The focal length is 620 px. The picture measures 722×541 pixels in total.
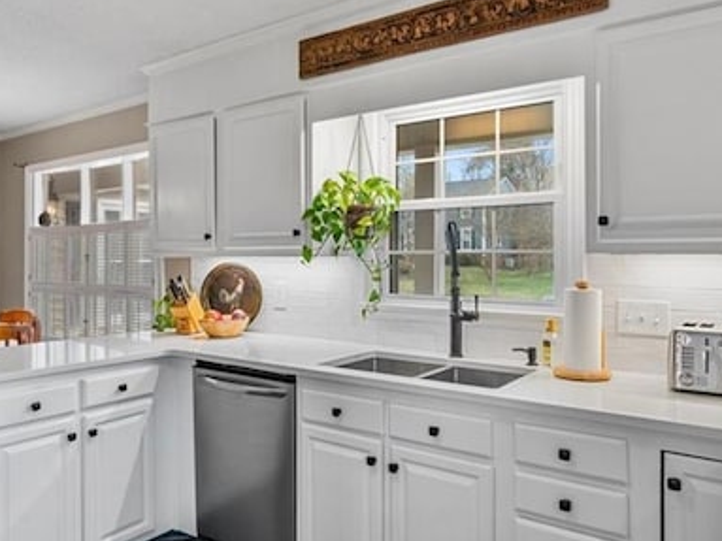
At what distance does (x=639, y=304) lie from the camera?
89.9 inches

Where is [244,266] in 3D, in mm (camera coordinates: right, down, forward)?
(-675, -20, 3555)

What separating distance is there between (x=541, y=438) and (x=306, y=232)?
151 cm

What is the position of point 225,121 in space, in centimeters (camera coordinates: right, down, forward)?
(-72, -78, 327)

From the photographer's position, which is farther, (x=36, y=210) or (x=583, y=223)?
(x=36, y=210)

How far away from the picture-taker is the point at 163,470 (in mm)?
2845

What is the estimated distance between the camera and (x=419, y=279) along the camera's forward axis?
9.81 feet

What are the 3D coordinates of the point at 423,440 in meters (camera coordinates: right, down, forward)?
(0.21, 0.58, 2.09)

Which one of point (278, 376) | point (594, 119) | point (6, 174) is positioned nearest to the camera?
point (594, 119)

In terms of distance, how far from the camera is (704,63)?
6.34ft

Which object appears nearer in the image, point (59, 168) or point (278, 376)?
point (278, 376)

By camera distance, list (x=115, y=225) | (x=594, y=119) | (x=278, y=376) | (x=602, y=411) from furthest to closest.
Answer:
(x=115, y=225)
(x=278, y=376)
(x=594, y=119)
(x=602, y=411)

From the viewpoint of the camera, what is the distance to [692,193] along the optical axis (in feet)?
6.41

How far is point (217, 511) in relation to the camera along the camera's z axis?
2.72 metres

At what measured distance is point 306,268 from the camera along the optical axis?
10.8ft

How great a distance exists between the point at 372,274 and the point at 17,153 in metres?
4.13

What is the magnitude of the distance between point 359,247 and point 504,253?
2.11 ft

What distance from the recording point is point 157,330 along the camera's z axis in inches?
136

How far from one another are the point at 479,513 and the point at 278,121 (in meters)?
2.01

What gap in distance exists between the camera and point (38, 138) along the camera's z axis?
5.30 meters

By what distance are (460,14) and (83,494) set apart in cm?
249

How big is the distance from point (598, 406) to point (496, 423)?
1.04 feet
